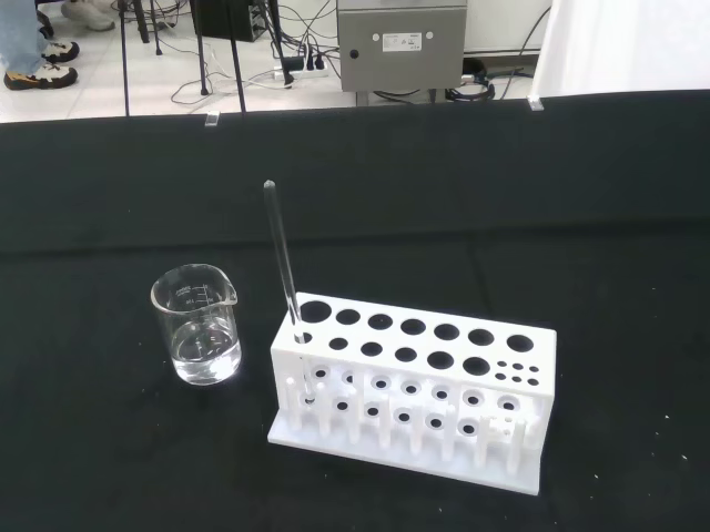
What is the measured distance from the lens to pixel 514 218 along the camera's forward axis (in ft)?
2.73

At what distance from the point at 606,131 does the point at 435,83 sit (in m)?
1.56

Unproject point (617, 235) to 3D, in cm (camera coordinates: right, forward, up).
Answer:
(30.4, 80.1, 3.7)

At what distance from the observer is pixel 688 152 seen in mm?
938

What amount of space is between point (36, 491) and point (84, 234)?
1.162 ft

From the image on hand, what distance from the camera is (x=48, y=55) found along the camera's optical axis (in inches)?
115.22

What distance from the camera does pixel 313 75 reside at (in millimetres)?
2802

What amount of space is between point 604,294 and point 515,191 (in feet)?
0.68

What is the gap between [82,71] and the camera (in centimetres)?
289.2

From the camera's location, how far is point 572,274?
751 mm

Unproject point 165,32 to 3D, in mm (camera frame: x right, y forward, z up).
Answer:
(-896, 3185, 1096)

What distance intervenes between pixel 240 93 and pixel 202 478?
2.07m

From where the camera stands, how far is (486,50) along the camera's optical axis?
109.15 inches

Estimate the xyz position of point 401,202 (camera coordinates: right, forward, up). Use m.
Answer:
(0.055, 0.864, 0.083)

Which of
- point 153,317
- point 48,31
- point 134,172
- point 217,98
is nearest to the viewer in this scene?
point 153,317

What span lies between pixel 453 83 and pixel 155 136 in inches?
65.79

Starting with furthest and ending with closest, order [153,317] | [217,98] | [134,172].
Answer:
[217,98]
[134,172]
[153,317]

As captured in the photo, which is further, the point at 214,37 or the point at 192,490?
the point at 214,37

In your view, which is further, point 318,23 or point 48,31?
point 48,31

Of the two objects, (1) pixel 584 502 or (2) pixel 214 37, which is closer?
(1) pixel 584 502

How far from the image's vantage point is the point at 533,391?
516mm

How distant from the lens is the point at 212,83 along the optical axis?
2.77 m

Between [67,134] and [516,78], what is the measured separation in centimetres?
214.2
